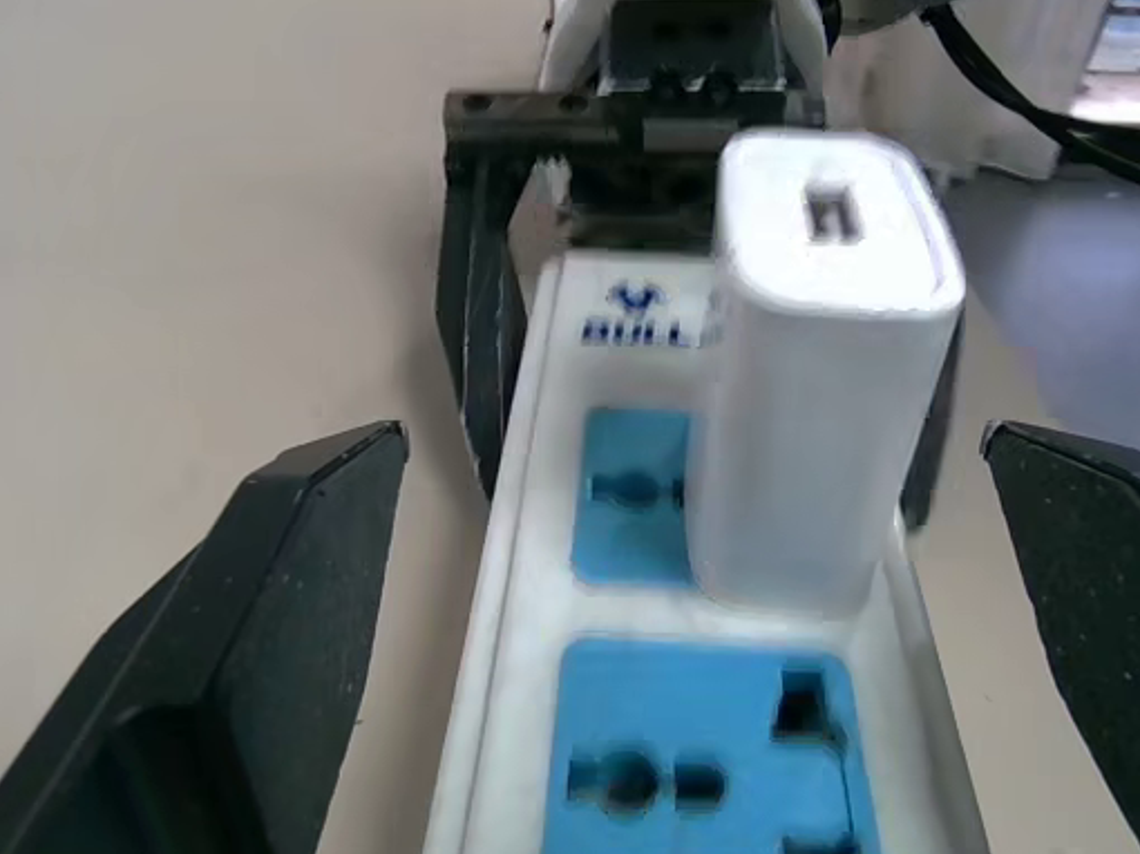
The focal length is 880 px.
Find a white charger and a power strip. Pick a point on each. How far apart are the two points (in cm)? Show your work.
White charger: at (828, 383), depth: about 9.5 cm
Power strip: at (723, 743), depth: about 10.2 cm
Gap across the image: about 4.3 cm
Depth gap = 10.2 - 9.5 = 0.7 cm
Straight-line distance = sqrt(gap across the image^2 + depth gap^2) = sqrt(4.3^2 + 0.7^2) = 4.4 cm
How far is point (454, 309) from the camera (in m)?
0.17
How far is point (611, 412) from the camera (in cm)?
14.2
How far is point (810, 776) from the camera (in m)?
0.10
